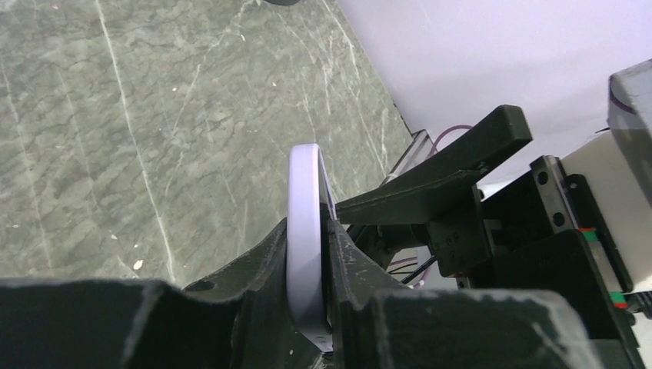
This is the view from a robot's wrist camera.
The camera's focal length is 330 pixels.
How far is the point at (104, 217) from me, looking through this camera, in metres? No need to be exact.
0.26 metres

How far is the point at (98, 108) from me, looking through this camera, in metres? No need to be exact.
0.28 metres

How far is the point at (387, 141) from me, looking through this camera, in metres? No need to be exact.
0.59 metres

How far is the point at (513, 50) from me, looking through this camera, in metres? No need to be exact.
0.54 metres

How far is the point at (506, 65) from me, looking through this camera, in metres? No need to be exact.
0.56 metres

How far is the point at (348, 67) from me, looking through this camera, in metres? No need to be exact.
0.56 metres

